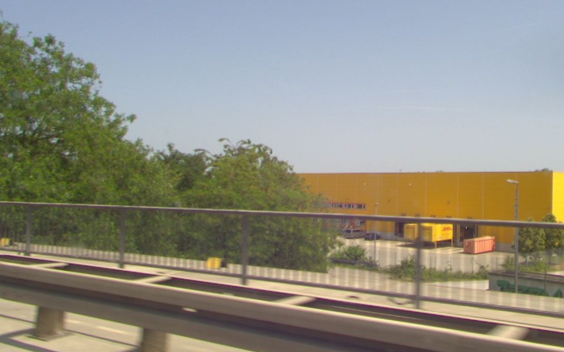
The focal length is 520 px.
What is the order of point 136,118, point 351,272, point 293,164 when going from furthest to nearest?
point 351,272
point 293,164
point 136,118

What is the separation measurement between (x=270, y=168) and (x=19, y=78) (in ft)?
61.6

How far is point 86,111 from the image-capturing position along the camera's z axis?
2353 centimetres

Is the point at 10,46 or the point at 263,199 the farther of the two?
the point at 263,199

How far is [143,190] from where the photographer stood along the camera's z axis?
24.8 meters

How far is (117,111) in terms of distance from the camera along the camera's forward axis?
85.1 ft

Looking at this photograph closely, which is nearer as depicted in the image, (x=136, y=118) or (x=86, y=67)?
(x=86, y=67)

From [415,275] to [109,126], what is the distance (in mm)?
39181

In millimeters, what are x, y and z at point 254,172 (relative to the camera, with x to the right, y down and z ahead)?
(-1666, -203, 32872)

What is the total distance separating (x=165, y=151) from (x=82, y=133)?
1351 cm

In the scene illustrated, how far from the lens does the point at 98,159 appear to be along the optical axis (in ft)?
73.5

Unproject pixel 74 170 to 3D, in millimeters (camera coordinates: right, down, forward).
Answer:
(-8457, -202, 22539)

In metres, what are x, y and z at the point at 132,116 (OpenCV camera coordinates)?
(-7.17, -2.80, 26.30)

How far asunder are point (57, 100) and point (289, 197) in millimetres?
16170

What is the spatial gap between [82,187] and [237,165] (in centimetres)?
1341

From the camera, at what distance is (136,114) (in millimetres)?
26164

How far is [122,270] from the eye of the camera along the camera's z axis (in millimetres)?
8526

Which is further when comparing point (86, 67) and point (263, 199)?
point (263, 199)

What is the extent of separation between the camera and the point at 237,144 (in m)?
40.3

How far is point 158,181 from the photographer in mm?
23047

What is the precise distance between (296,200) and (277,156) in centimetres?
477

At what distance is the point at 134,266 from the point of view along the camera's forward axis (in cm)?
910

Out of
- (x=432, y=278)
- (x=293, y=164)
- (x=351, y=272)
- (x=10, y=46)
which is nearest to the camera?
(x=10, y=46)
